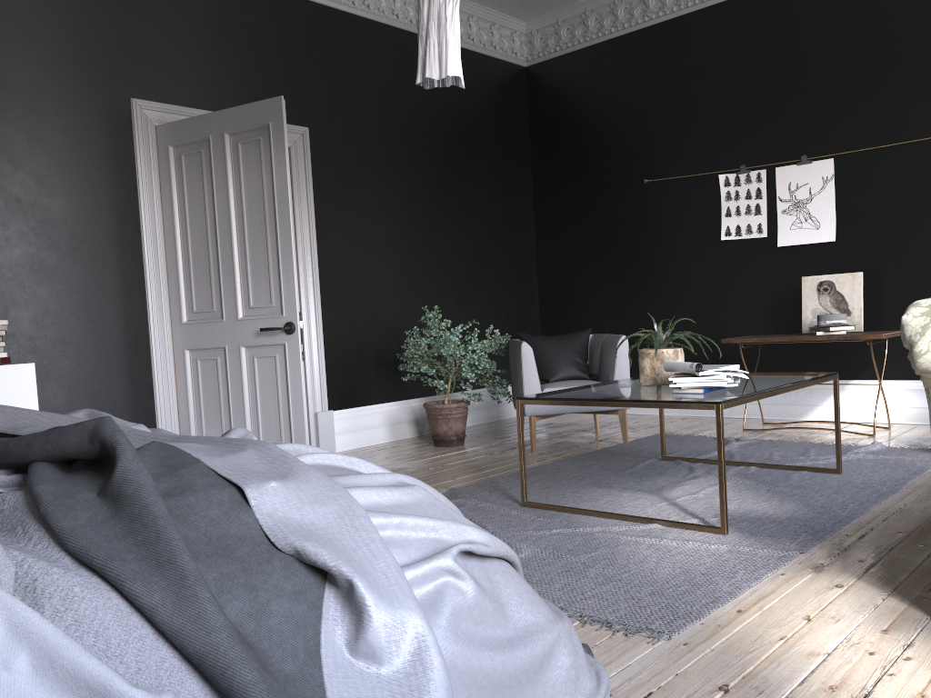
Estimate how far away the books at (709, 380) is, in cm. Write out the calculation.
Edge pixels: (670, 380), (740, 379)
True size ≈ 33.3 cm
Size in the image = √((740 − 670)² + (380 − 379)²) = 70 px
Focal length ≈ 810 px
Depth = focal length × true size / size in the image = 810 × 33.3 / 70 = 385.3 cm
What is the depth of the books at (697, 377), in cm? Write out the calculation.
Edge pixels: (668, 378), (726, 375)
True size ≈ 27.6 cm
Size in the image = √((726 − 668)² + (378 − 375)²) = 58 px
Depth = focal length × true size / size in the image = 810 × 27.6 / 58 = 385.4 cm
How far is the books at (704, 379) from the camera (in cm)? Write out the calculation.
Edge pixels: (669, 380), (733, 377)
True size ≈ 30.4 cm
Size in the image = √((733 − 669)² + (380 − 377)²) = 64 px
Depth = focal length × true size / size in the image = 810 × 30.4 / 64 = 384.8 cm
